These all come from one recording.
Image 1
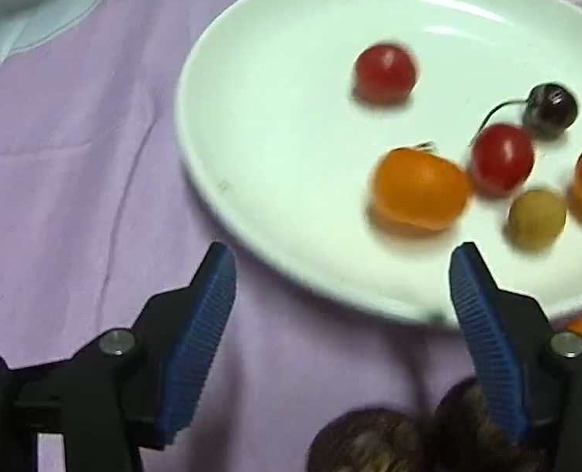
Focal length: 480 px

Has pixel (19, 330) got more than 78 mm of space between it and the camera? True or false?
true
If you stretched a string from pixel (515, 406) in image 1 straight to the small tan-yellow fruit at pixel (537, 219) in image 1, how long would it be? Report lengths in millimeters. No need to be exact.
124
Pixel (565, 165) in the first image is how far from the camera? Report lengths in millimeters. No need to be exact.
210
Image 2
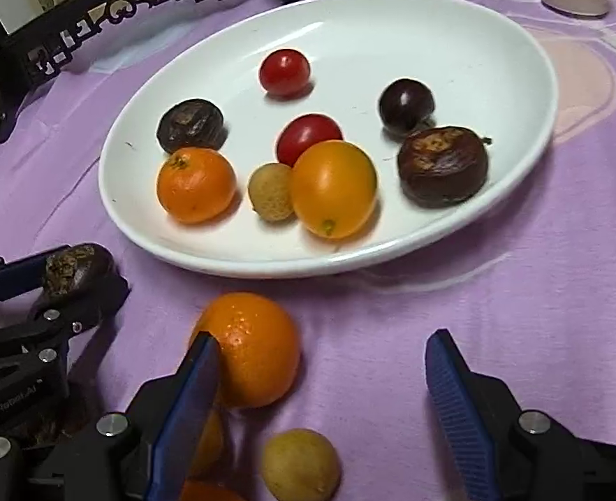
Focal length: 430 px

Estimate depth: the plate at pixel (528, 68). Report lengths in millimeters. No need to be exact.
191
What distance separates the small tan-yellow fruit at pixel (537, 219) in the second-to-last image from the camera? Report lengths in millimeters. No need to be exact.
170
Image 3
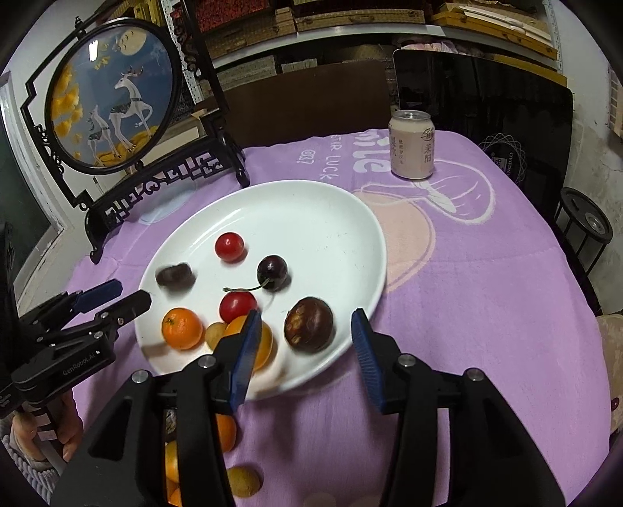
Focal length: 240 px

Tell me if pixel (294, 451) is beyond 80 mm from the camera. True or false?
true
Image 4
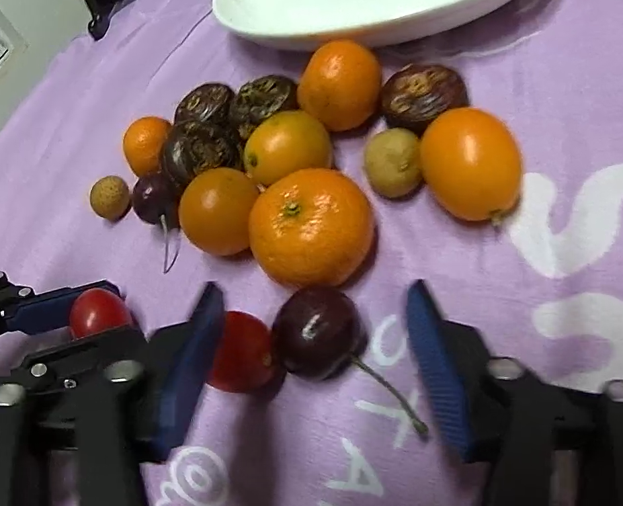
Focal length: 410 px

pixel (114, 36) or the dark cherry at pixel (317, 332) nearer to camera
dark cherry at pixel (317, 332)
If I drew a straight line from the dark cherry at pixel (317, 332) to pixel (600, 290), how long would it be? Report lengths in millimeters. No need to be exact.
92
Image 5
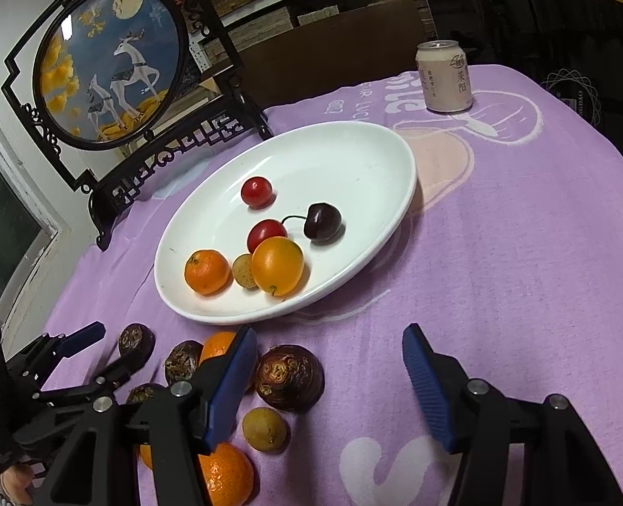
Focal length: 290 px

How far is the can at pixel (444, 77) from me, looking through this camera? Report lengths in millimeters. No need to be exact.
274
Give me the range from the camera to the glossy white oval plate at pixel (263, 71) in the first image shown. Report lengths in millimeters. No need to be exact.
248
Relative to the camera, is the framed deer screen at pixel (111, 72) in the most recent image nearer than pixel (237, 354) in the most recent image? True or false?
false
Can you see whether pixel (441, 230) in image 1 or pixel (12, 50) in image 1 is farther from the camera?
pixel (12, 50) in image 1
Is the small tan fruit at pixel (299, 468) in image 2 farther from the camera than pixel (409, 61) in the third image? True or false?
false
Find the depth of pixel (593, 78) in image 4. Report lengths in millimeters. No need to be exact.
141
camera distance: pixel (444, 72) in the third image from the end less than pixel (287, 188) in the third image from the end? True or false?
false
